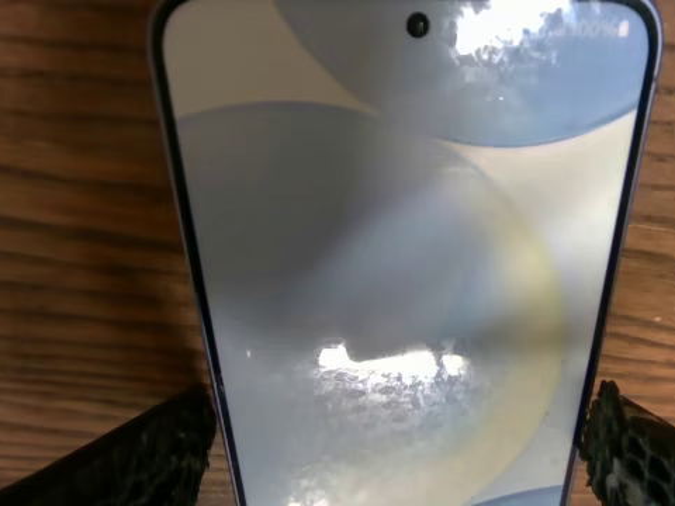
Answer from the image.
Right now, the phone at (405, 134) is 2.2 inches from the gripper tips.
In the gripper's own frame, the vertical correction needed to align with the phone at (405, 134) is 2.2 inches up.
